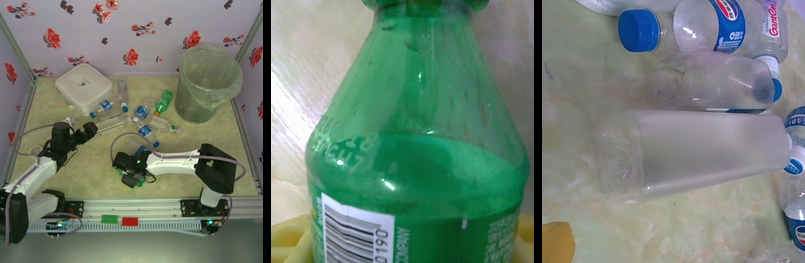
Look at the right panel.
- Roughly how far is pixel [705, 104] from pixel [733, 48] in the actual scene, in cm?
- Around 8.7 cm
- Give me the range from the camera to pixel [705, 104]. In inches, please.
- Around 7.9 in
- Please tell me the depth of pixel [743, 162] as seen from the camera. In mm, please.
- Around 202 mm
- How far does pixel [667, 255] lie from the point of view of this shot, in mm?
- Around 207 mm
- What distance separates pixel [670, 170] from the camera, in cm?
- Around 15.8 cm
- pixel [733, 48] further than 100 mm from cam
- Yes
